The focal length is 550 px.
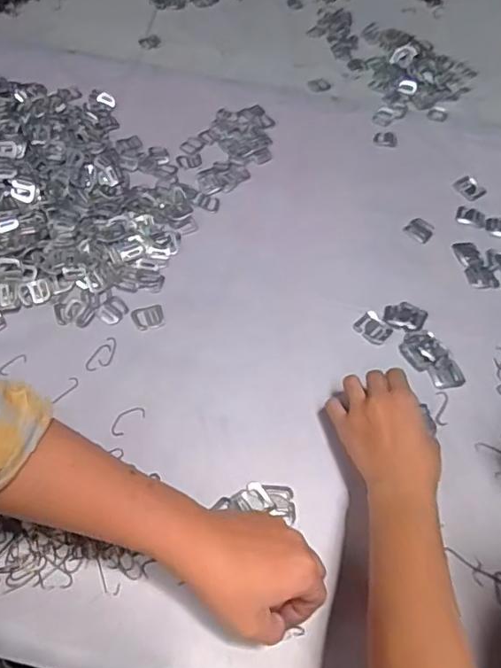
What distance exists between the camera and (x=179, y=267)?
0.618m

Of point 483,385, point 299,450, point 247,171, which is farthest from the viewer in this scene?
point 247,171

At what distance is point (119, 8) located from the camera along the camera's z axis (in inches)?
33.77

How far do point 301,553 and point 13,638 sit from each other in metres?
0.225

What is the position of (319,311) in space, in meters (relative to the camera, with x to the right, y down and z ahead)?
(0.067, -0.026, 0.624)

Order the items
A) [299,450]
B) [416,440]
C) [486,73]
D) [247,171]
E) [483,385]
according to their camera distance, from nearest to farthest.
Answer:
[416,440], [299,450], [483,385], [247,171], [486,73]

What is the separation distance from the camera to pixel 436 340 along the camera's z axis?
636 millimetres

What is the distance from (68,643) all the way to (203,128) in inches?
24.53

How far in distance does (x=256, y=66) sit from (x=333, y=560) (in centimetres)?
70.0

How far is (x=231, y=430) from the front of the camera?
537 millimetres

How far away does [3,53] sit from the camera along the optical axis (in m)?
0.721

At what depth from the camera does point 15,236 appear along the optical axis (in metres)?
0.549

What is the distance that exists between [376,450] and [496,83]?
72.3cm

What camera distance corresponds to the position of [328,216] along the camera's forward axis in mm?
704

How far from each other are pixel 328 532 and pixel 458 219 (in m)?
0.443

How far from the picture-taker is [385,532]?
0.434 meters

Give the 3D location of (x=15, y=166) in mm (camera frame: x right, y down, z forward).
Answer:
(-272, -194, 589)

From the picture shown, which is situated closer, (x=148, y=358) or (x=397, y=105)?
(x=148, y=358)

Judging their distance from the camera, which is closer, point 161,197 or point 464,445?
point 464,445

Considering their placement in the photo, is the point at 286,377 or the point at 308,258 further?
the point at 308,258

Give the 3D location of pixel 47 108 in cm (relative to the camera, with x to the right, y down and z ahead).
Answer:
(-26.8, -29.6, 67.3)

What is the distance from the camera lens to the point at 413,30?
0.992 meters

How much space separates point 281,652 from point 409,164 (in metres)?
0.623
